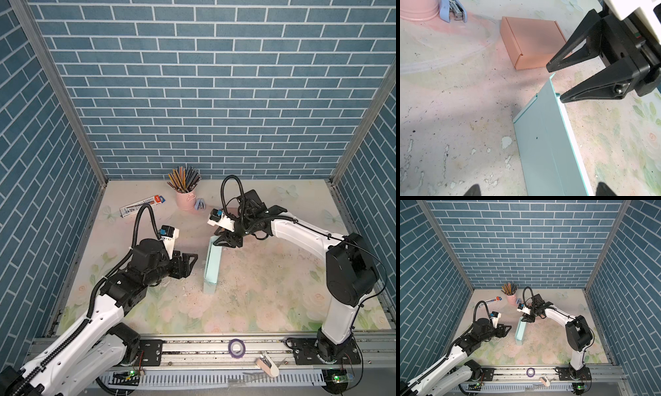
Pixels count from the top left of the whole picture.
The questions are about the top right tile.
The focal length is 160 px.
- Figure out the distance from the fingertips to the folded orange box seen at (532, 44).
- 30.1 cm
